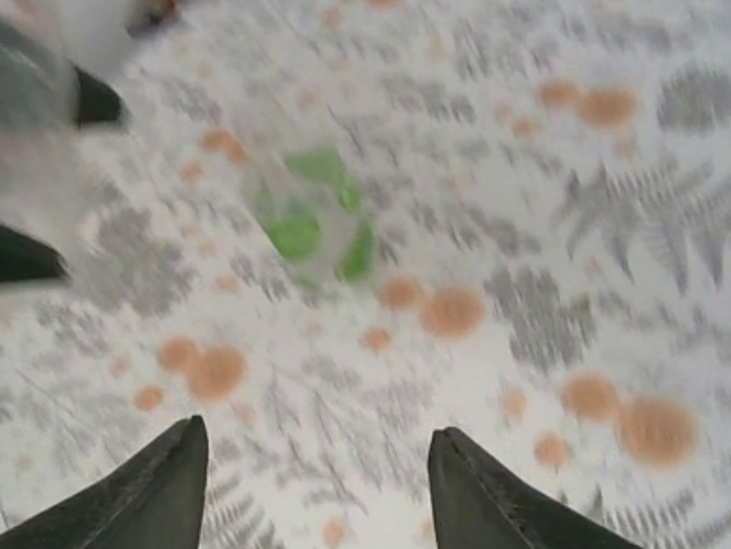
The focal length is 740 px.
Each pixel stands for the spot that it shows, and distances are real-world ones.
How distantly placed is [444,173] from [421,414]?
0.196 meters

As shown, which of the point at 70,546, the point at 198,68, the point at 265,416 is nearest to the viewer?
the point at 70,546

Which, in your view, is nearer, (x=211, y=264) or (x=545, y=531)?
(x=545, y=531)

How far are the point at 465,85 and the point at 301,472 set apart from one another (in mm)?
339

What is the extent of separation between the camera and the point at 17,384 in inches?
22.83

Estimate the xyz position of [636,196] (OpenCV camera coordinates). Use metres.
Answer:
(0.178, -0.051, 0.504)

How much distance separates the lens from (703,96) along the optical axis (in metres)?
0.535

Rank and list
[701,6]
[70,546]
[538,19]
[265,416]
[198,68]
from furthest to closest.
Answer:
1. [198,68]
2. [538,19]
3. [701,6]
4. [265,416]
5. [70,546]

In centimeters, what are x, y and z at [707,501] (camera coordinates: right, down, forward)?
(17.8, 11.8, 38.3)

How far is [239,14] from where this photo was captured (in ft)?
2.557

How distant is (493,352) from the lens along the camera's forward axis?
1.539 feet

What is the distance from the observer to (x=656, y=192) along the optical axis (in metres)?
0.502

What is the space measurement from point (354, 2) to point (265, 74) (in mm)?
110

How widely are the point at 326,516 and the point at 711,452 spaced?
21.9 centimetres

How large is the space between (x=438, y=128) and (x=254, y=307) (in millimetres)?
202

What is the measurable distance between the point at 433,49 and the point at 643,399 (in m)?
0.361

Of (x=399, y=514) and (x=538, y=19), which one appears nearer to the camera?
(x=399, y=514)

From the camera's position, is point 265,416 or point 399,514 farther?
point 265,416

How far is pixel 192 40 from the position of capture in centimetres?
78.0

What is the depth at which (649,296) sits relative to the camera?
460mm

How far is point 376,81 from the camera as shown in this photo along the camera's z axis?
65.1cm

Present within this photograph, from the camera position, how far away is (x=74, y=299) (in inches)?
24.23

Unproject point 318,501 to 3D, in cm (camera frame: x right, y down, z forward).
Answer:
(-2.9, 14.0, 44.6)
